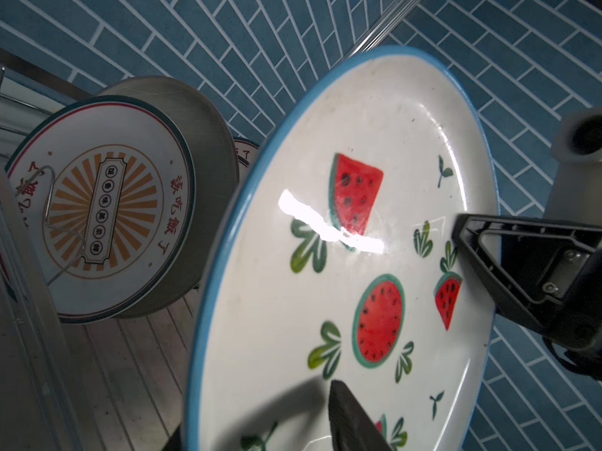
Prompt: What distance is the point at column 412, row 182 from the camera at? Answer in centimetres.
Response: 14.1 cm or so.

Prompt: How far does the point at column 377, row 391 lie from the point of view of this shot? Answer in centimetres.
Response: I'd estimate 13.1 cm.

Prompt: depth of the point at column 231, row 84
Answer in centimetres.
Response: It's 58.8 cm away.

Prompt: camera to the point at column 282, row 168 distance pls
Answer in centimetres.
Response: Around 8.1 cm.

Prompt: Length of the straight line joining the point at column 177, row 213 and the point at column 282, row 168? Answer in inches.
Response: Estimated: 5.7 in.

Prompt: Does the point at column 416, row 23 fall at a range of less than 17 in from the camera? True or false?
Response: False.

